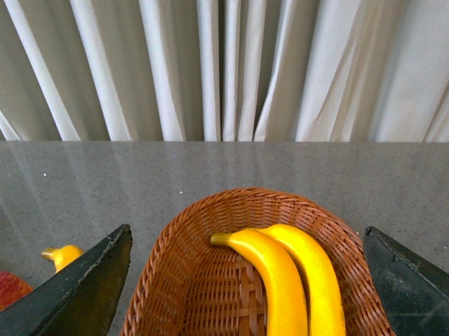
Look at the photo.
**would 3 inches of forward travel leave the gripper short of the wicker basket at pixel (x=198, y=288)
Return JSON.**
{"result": true}

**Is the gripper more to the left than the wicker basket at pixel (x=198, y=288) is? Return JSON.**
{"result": false}

